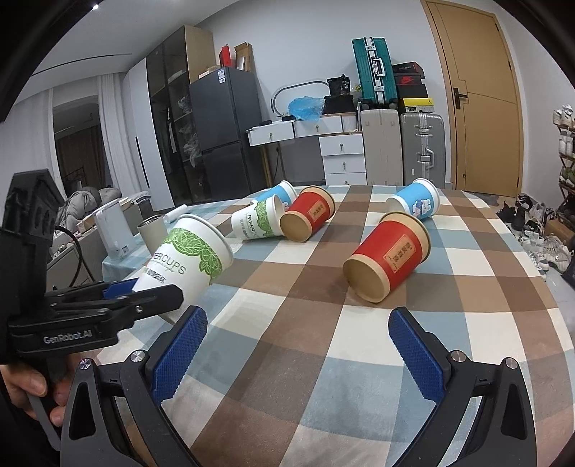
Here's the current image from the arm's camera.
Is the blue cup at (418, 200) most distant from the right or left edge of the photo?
Left.
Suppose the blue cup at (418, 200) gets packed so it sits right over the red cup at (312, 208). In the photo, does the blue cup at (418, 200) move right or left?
Left.
